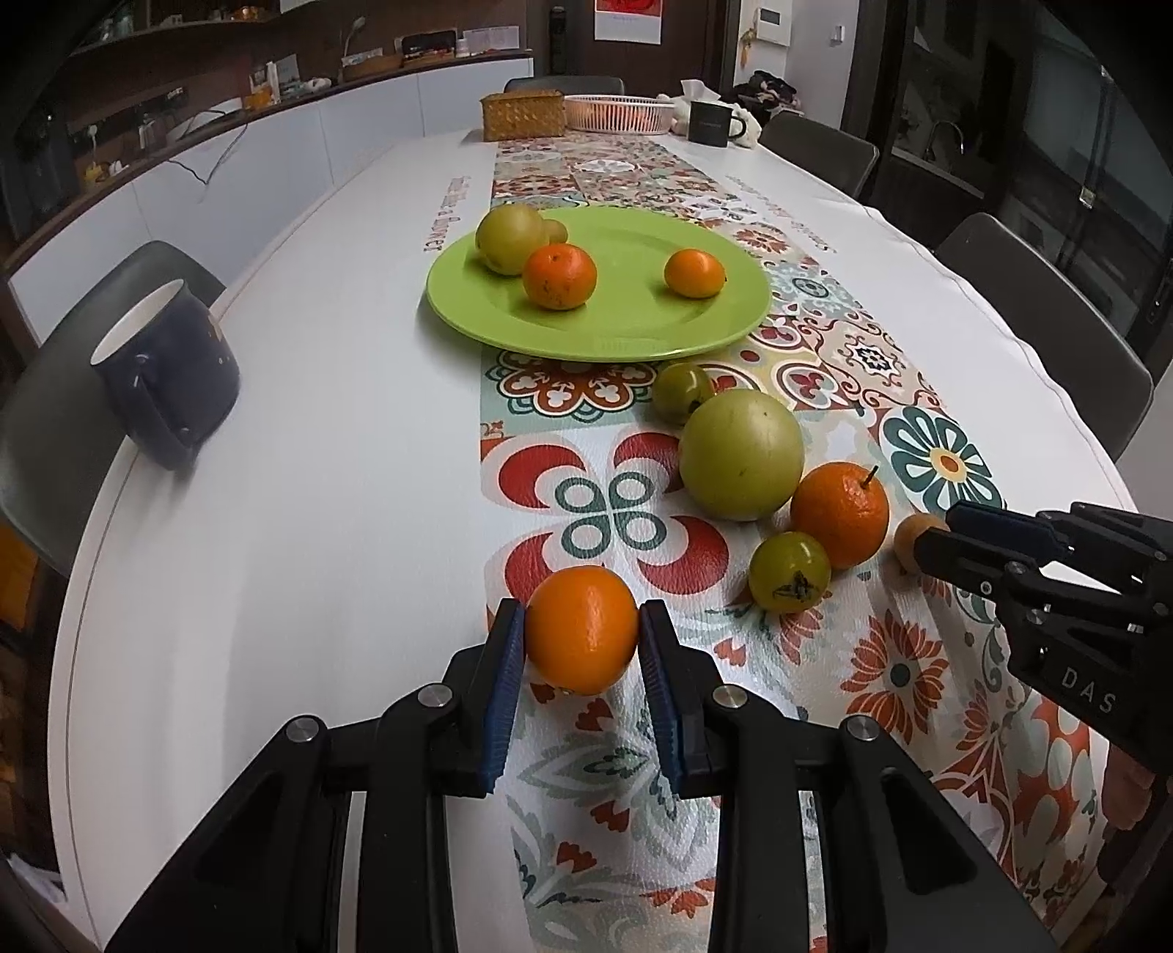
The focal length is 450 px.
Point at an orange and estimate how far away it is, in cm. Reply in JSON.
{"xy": [580, 616], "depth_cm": 10.5}
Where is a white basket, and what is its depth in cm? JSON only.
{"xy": [592, 113], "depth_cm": 65.9}
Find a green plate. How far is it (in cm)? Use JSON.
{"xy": [633, 319], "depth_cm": 24.0}
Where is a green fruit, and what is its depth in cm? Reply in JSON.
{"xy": [743, 454], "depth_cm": 14.3}
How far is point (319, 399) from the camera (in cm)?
21.2
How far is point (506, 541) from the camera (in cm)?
16.5
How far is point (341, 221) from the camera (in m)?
0.40
